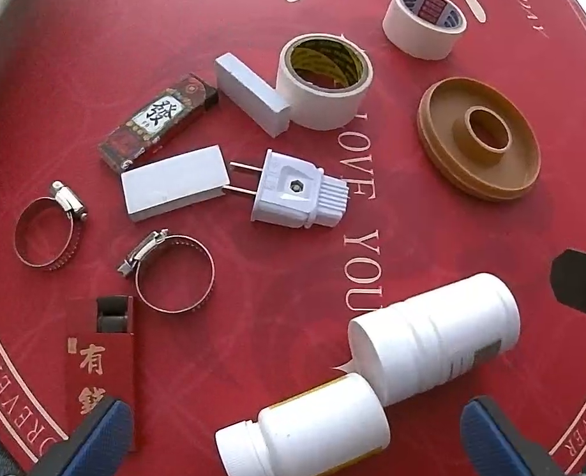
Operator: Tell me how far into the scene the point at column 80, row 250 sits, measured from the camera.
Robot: Roughly 17.2 centimeters from the viewpoint.
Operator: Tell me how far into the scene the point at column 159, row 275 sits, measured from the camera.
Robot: Roughly 17.3 centimeters from the viewpoint.
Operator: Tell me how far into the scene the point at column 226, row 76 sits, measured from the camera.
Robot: Roughly 19.3 centimeters from the viewpoint.
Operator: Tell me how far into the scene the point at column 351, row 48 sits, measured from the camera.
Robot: Roughly 19.5 centimeters from the viewpoint.
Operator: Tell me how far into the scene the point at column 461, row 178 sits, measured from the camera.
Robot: Roughly 20.0 centimeters from the viewpoint.
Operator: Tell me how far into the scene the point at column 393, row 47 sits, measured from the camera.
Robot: Roughly 24.2 centimeters from the viewpoint.
